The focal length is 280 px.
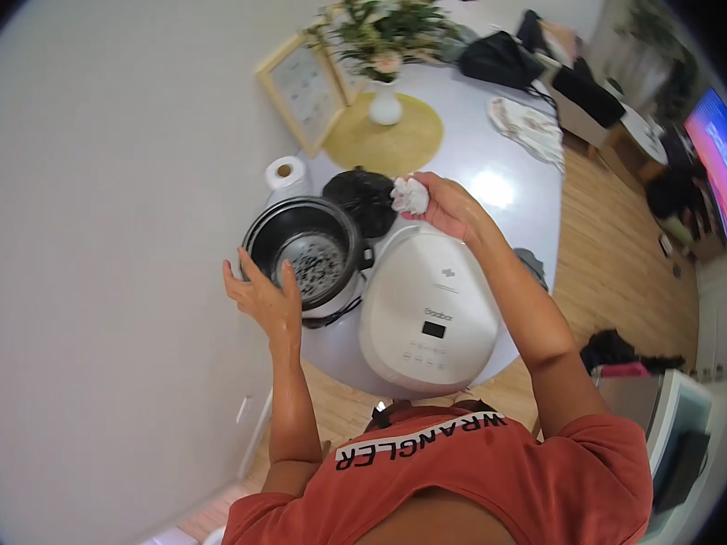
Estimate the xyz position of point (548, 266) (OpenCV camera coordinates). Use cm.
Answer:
(45.6, -2.1, 58.1)

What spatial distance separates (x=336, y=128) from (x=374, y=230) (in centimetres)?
41.0

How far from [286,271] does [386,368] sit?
206 millimetres

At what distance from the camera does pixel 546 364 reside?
10.75 inches

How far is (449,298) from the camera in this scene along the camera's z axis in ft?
1.345

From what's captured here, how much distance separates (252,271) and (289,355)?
123 mm

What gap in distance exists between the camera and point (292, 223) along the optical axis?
59.1cm

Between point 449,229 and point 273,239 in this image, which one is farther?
point 273,239

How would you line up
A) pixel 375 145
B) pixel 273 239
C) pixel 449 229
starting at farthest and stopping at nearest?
pixel 375 145, pixel 273 239, pixel 449 229

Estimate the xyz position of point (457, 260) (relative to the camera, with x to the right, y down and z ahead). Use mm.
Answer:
(149, -21, 429)

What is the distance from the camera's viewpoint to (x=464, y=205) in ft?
1.099

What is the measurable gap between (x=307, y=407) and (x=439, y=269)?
0.940ft

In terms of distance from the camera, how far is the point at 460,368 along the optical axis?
38.4cm

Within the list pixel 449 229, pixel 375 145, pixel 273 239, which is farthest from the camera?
pixel 375 145

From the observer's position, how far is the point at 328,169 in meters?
0.721

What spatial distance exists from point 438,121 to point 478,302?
61.9 centimetres

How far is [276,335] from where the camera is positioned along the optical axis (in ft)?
1.116

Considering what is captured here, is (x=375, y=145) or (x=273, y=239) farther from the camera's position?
(x=375, y=145)

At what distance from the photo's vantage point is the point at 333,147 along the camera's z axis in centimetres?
76.0

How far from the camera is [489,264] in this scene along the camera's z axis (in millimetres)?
333

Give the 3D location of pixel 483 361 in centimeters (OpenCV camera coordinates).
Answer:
(18.5, 13.4, 38.6)

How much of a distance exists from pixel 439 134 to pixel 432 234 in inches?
18.62
